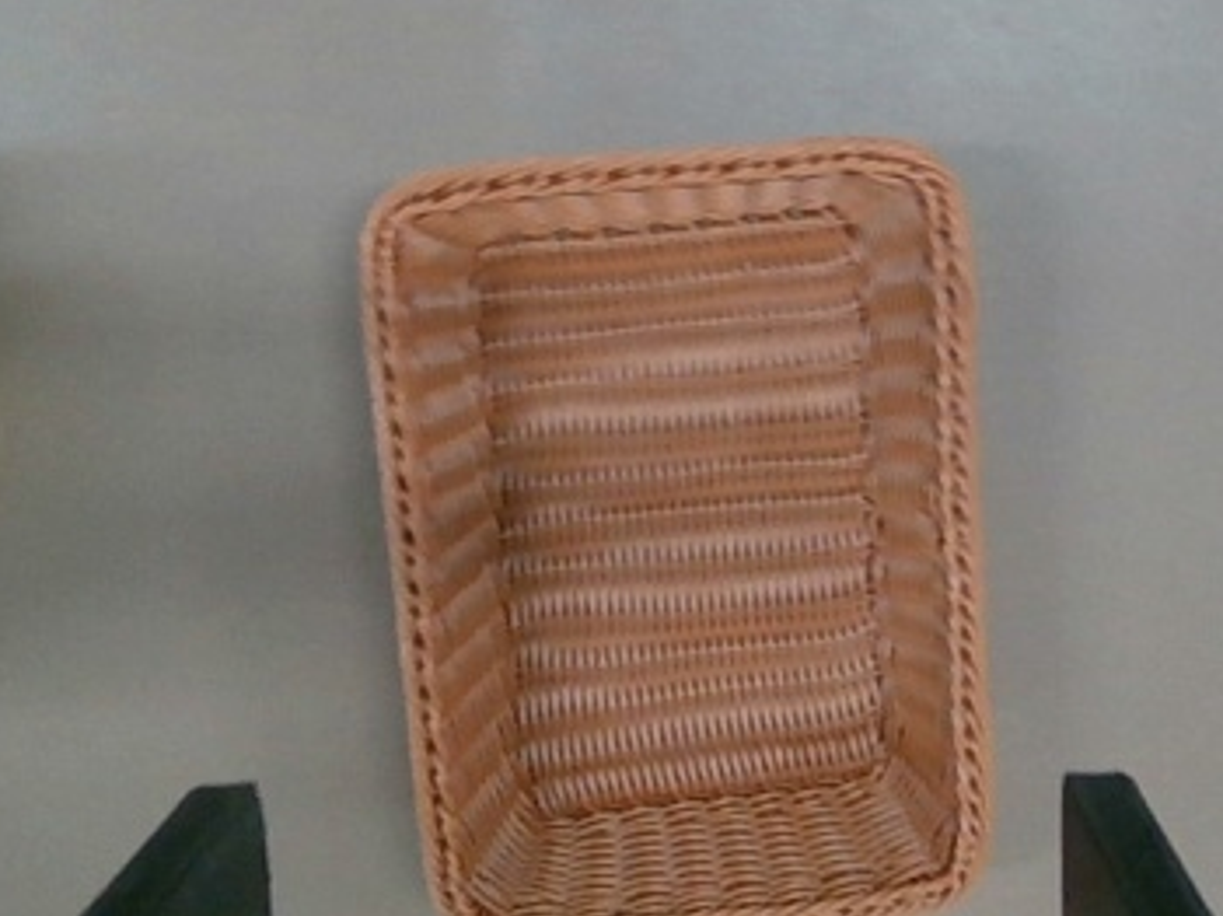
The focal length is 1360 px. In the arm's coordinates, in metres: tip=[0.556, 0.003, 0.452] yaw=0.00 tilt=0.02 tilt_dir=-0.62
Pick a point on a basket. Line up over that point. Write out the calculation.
Basket: at (672, 375)
Spot straight below the gripper: (708, 321)
Gap right in the picture ≈ -0.016 m
Gap up in the picture ≈ -0.024 m
Picture right, in the arm's axes = (cos(yaw), sin(yaw)) = (cos(0.00), sin(0.00)) = (1.000, 0.000)
Picture up, in the arm's axes = (-sin(yaw), cos(yaw)) = (0.000, 1.000)
Move = gap right × picture right + gap up × picture up = -0.016 × (1.000, 0.000) + (-0.024) × (0.000, 1.000) = (-0.016, -0.024) m
New position = tip + move = (0.556, 0.003) + (-0.016, -0.024) = (0.540, -0.021) m
Distance to move = √((-0.016)² + (-0.024)²) = 0.029 m
Already lined up (within 0.02 m)? 0.029 ≥ 0.02, so no
